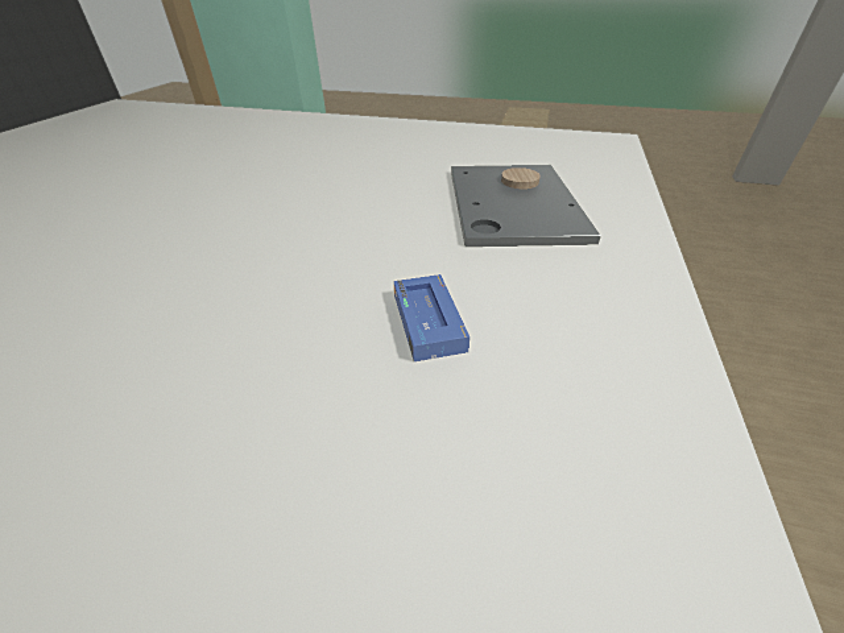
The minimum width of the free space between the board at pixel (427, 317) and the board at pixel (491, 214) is 67 millimeters.
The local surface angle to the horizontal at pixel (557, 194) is 0 degrees.
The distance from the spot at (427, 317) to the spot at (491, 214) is 165 millimeters.
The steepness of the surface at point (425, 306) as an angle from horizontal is 0 degrees.
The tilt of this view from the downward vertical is 50 degrees.
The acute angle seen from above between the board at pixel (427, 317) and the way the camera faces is 12 degrees.
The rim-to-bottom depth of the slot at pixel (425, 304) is 5 millimeters.
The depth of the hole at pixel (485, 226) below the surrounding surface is 6 millimeters.
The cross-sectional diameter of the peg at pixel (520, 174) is 41 millimeters.
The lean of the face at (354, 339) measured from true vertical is 90 degrees.
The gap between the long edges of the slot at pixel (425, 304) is 18 millimeters.
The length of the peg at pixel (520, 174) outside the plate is 8 millimeters.
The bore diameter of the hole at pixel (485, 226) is 28 millimeters.
